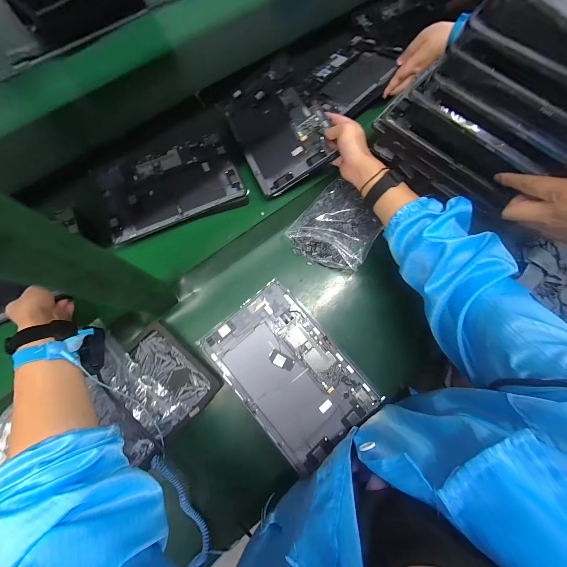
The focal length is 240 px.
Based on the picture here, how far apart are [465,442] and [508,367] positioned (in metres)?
0.085

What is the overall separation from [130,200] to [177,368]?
1.048ft

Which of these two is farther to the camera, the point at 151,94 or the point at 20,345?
the point at 151,94

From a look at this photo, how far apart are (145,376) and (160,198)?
315mm

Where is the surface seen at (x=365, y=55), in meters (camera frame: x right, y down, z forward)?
(0.181, -0.501, 0.529)

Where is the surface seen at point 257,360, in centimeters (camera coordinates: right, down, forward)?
(-4.2, 12.4, 38.7)

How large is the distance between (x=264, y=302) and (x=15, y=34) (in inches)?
38.31

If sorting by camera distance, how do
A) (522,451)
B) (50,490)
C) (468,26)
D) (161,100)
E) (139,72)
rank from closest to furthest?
(522,451)
(50,490)
(468,26)
(139,72)
(161,100)

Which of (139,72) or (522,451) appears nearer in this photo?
(522,451)

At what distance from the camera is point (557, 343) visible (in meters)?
0.211

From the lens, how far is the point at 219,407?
400 mm

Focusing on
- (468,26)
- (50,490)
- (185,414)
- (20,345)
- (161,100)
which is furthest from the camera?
(161,100)

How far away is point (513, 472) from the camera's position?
165 millimetres

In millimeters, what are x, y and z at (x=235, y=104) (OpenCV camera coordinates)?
(-101, -375, 505)

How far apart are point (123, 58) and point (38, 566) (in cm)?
99.5

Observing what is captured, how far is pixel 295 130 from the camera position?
45.6cm

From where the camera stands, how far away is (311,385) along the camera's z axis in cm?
38.2

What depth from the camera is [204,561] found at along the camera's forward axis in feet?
1.089

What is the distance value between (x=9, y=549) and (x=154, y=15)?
102.4cm

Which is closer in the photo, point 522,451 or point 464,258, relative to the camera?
point 522,451

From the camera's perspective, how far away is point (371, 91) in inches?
19.14

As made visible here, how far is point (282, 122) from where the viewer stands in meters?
0.469

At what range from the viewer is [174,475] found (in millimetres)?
355
